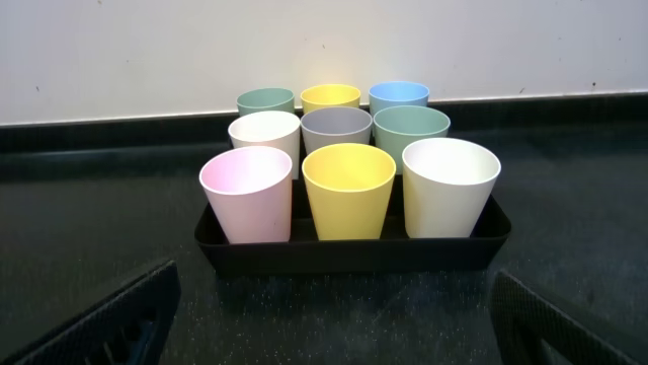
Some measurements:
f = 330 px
Find the distance between the spot at column 619, row 324 and the camera.
Answer:
23.0 cm.
Estimate how far from the lens the spot at column 507, row 290 is.
Answer:
8.9 cm.
I want to know how far the spot at column 420, row 258 is from the camera.
Answer:
27.0 cm.
